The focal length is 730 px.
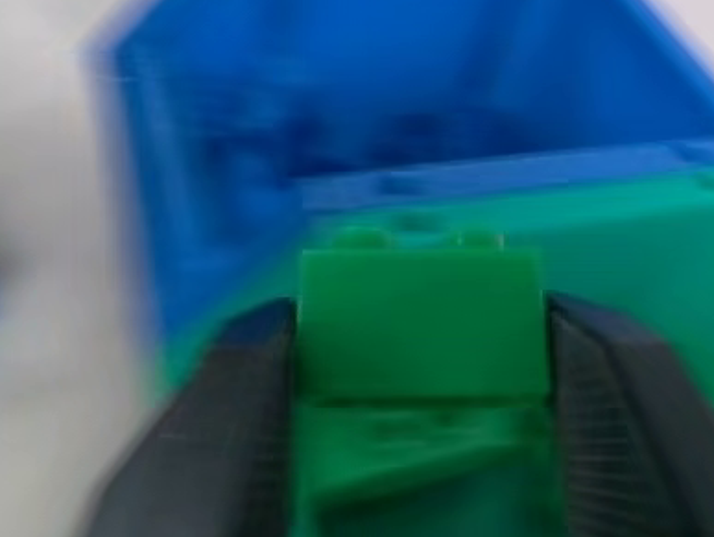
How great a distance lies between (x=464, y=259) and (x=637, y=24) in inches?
7.14

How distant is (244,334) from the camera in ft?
0.270

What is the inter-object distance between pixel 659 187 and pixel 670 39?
0.079 meters

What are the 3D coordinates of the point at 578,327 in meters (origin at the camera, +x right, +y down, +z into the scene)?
(0.025, 0.007, 0.081)

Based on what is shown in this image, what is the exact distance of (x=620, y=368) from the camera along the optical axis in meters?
0.070

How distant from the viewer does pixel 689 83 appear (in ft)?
0.730

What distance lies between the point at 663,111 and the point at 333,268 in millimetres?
180

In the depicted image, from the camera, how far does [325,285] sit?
0.094 meters

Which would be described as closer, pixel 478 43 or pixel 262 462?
pixel 262 462

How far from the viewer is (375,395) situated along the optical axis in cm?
9.2

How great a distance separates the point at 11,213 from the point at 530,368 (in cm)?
20.8

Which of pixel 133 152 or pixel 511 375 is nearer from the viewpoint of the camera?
pixel 511 375

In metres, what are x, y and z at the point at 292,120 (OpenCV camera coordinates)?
(-0.023, -0.052, 0.257)

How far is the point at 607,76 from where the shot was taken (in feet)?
0.828

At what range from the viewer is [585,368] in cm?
7.8

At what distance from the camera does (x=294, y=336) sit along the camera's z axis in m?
0.091

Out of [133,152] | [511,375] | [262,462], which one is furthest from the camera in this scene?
[133,152]

